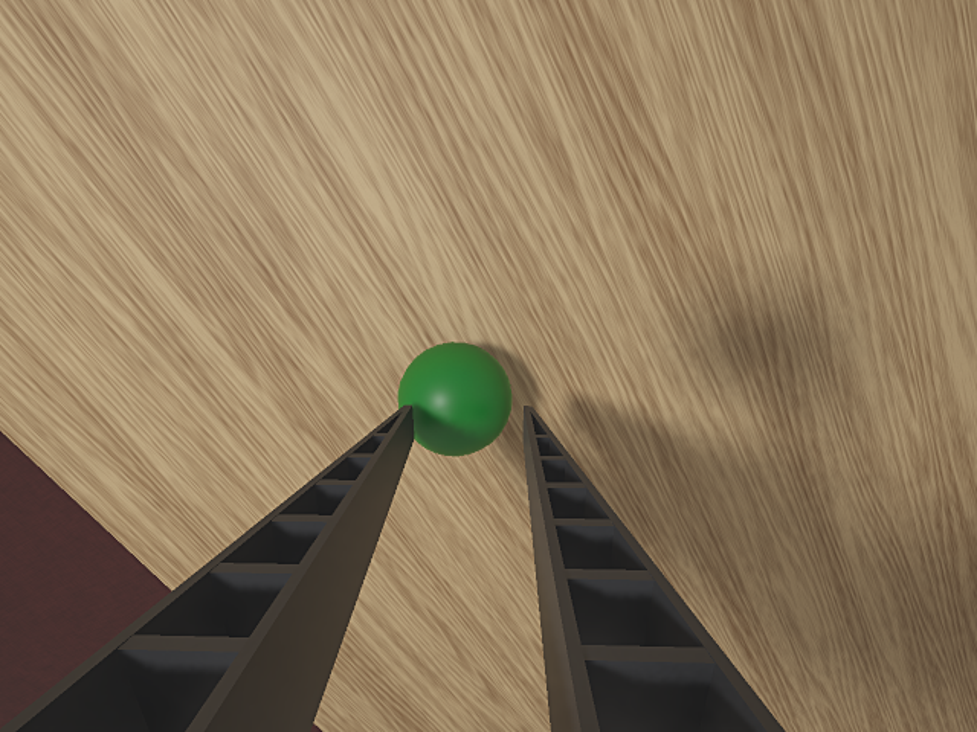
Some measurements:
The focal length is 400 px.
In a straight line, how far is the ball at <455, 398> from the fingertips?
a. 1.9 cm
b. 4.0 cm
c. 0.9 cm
c
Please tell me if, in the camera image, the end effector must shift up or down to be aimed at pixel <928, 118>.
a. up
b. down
a
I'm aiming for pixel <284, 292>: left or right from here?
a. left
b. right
a
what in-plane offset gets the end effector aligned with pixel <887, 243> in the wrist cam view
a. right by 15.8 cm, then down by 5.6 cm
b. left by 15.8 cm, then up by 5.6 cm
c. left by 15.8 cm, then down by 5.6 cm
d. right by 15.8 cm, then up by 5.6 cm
d
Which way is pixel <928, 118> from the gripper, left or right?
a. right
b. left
a
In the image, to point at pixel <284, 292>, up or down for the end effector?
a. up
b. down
a
